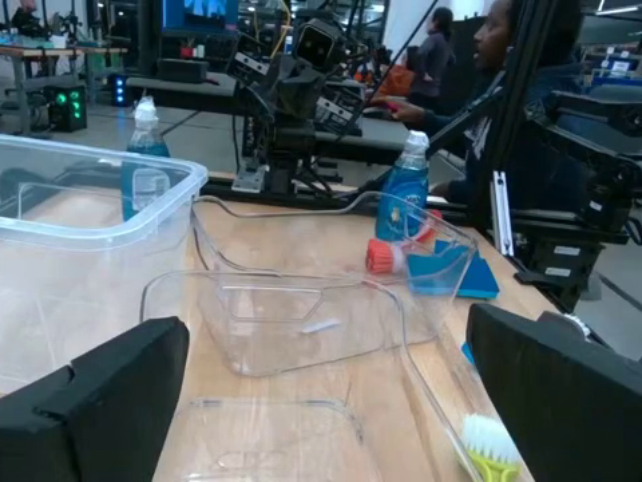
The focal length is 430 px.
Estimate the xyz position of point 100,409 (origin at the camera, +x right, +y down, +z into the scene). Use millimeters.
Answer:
(-34, 26, 64)

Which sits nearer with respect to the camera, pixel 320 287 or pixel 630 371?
pixel 630 371

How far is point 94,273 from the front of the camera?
25.1 centimetres

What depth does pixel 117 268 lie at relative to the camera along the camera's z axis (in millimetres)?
254

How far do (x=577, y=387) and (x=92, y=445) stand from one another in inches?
3.08

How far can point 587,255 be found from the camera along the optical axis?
2.695 feet

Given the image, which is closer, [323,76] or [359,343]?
[359,343]

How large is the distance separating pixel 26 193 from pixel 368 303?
37.9 cm

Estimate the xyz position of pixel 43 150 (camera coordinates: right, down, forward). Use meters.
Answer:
(-0.268, -0.087, 0.394)

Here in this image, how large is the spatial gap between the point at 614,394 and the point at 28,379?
13.95 inches

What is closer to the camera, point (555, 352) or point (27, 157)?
point (555, 352)

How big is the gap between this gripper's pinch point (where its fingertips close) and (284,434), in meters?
0.234

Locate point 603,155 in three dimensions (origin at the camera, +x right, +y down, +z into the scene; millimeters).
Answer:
(468, -141, 759)

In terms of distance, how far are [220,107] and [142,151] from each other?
0.742 m

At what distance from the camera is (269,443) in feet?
0.982

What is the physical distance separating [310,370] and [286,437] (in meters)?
0.078

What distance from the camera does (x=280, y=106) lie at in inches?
21.08

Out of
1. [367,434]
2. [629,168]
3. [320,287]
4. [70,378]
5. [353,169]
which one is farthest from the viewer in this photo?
[353,169]

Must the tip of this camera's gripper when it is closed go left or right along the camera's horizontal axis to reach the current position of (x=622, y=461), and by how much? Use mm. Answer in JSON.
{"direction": "right", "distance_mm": 44}

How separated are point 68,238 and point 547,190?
0.878 meters

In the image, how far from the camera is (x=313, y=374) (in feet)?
1.225

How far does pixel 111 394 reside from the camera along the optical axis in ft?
0.219

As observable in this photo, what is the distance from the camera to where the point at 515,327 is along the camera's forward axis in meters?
0.092

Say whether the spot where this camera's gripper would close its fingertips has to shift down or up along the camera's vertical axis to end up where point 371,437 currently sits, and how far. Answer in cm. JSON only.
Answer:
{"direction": "down", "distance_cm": 12.4}

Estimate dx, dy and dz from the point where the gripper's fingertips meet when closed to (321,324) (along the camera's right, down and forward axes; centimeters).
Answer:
(-0.1, 6.4, 33.0)

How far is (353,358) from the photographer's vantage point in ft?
1.317

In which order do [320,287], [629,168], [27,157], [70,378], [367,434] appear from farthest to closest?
[629,168], [320,287], [27,157], [367,434], [70,378]
